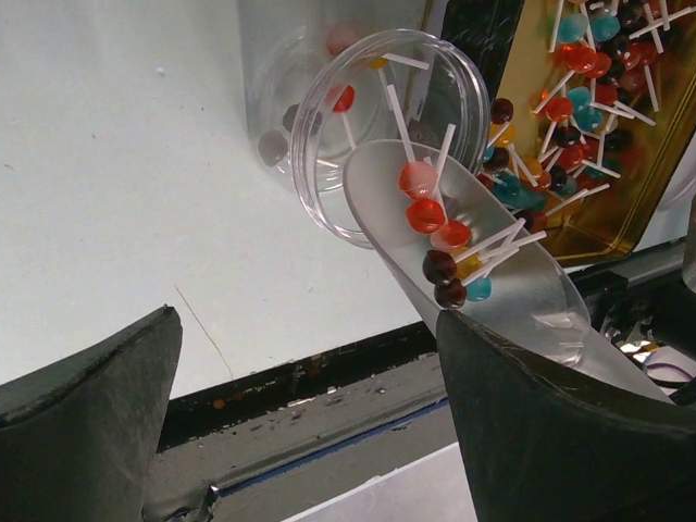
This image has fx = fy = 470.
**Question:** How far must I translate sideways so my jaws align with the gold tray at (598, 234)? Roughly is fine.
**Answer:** right: 20 cm

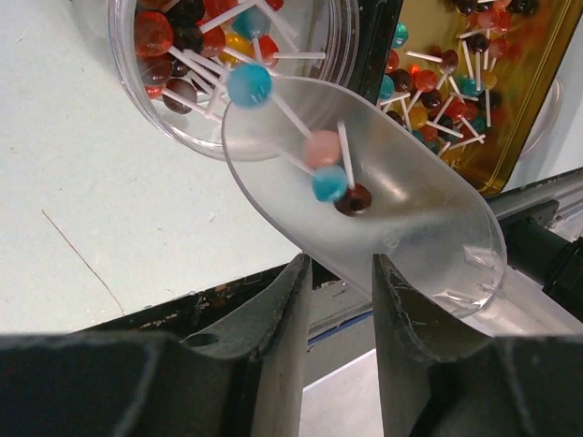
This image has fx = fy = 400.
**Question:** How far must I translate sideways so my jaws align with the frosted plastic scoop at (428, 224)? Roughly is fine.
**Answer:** right: 3 cm

